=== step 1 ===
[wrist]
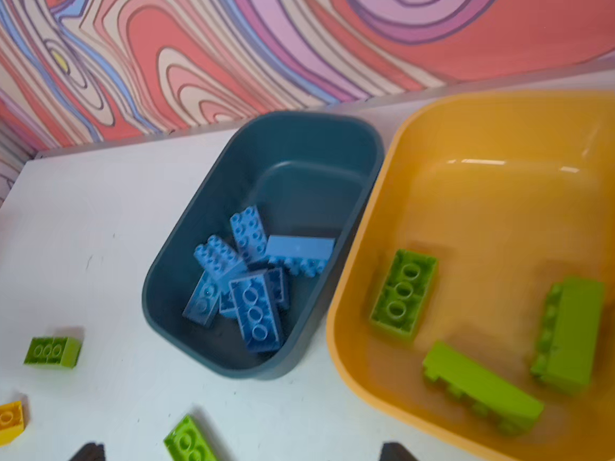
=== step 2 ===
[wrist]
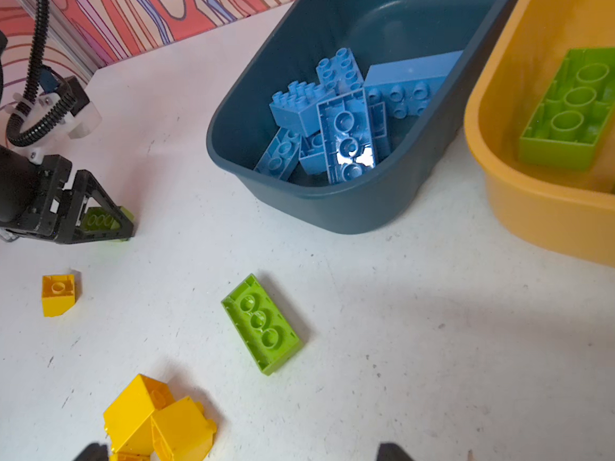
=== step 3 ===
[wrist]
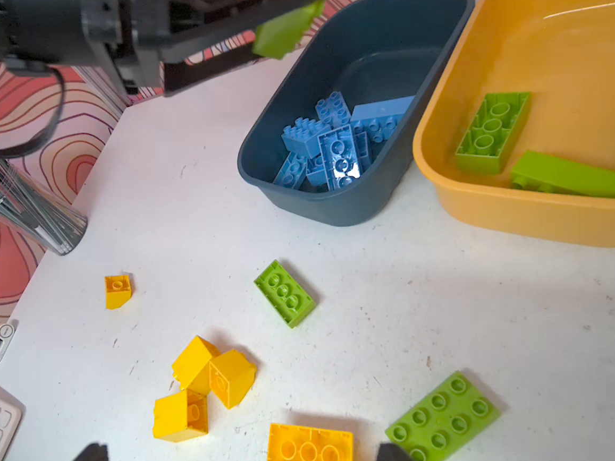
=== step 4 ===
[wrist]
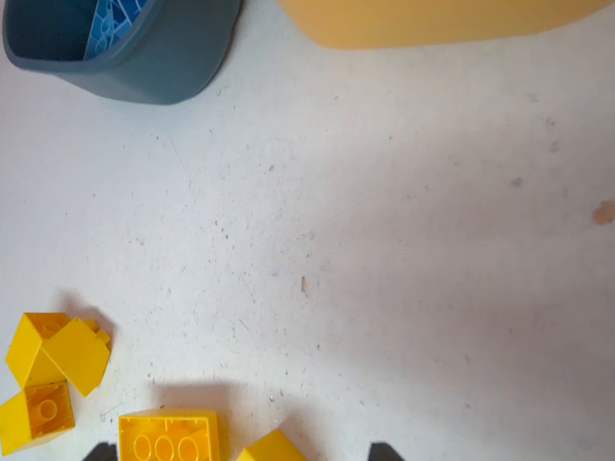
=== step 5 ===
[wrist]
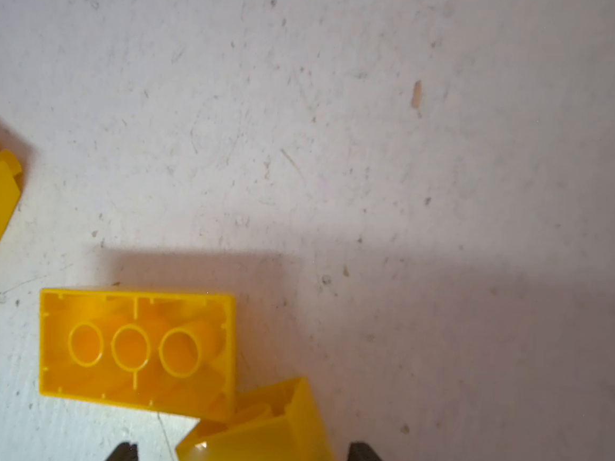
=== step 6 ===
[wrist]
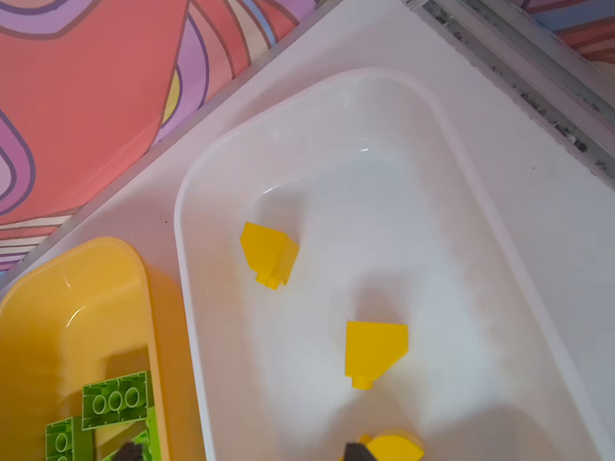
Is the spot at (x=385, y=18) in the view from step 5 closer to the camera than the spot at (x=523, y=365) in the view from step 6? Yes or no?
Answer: yes
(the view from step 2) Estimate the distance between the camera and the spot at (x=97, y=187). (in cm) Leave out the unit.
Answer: 30.6
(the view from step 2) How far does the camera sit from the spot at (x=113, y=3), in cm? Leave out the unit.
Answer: 58.5
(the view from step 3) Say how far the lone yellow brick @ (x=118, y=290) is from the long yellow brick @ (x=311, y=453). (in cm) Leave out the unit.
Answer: 32.1
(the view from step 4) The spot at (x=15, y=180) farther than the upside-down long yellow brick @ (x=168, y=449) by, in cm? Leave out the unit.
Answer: 13.4
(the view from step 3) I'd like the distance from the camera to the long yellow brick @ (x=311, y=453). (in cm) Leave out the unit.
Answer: 25.0
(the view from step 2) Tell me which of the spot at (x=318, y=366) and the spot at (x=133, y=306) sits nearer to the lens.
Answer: spot at (x=318, y=366)
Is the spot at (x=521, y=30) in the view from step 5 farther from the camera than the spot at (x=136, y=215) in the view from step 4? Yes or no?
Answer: no
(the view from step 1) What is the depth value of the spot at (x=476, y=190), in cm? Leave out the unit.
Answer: 35.1
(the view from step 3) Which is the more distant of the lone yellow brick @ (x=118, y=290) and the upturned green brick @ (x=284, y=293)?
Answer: lone yellow brick
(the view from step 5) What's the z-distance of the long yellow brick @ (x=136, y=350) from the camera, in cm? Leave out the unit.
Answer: 9.5
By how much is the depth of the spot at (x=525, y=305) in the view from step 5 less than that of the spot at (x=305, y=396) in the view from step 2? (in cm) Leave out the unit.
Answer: 11.2
